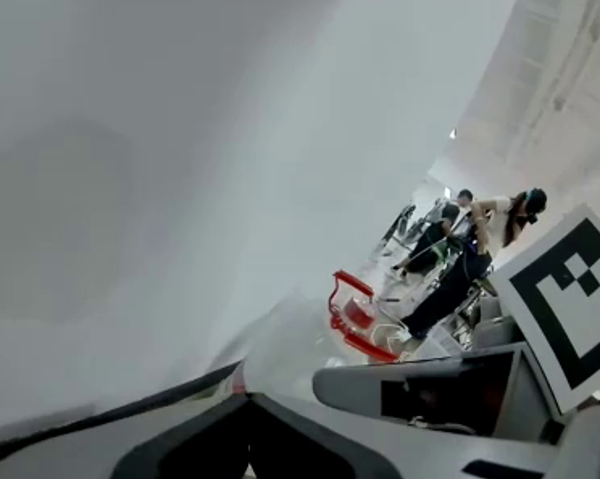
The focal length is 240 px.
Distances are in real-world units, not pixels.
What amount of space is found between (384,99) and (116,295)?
490 millimetres

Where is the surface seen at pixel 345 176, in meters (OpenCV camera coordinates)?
(0.084, -0.114, 0.449)

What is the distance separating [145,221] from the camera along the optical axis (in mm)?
209

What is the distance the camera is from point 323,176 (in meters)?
0.395

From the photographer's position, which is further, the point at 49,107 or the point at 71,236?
the point at 71,236

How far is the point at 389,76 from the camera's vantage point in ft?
1.195

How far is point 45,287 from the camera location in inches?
5.89

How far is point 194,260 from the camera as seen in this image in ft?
0.950

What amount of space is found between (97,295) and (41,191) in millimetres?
134

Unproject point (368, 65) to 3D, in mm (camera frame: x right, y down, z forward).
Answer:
(102, -240, 314)

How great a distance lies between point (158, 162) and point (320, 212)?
31.1 centimetres

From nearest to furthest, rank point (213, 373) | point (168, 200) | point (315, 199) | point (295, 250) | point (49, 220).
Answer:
point (49, 220)
point (168, 200)
point (315, 199)
point (295, 250)
point (213, 373)

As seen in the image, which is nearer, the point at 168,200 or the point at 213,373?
the point at 168,200

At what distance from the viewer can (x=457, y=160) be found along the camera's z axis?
511.8 cm

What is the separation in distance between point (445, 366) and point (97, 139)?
25.9 centimetres

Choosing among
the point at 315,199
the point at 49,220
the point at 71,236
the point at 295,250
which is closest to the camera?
the point at 49,220

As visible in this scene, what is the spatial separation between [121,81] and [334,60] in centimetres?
23.3

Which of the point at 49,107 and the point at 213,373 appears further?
the point at 213,373

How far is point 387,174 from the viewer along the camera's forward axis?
0.592m

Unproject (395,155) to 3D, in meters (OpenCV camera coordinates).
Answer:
(0.221, -0.193, 0.559)

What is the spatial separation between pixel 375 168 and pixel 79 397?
710 millimetres

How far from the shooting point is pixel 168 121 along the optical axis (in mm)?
176

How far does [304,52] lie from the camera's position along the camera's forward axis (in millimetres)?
232
